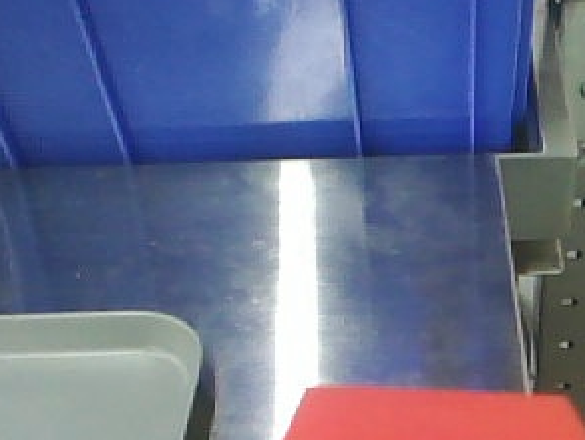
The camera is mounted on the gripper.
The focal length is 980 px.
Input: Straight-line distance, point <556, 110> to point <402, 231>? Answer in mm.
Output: I'd say 158 mm.
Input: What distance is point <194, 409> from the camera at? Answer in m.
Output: Approximately 0.406 m.
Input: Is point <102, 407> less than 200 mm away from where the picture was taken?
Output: No.
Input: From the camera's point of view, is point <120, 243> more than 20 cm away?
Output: Yes.
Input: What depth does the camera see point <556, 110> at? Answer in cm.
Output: 59.4 cm, roughly.
